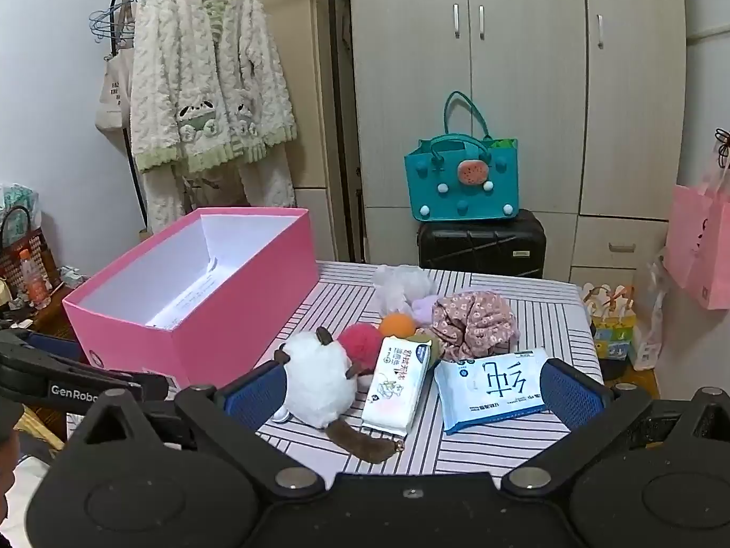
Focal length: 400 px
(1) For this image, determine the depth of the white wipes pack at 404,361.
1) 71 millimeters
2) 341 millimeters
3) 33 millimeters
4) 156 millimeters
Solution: 2
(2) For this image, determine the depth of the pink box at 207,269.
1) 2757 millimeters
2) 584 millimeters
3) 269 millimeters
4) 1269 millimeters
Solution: 2
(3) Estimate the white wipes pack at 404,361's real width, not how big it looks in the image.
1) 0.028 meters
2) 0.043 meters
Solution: 2
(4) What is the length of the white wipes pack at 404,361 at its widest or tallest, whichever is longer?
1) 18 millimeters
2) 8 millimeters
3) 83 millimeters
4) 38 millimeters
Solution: 3
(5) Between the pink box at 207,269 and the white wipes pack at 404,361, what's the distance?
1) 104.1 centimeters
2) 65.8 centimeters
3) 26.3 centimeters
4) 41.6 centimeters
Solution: 4
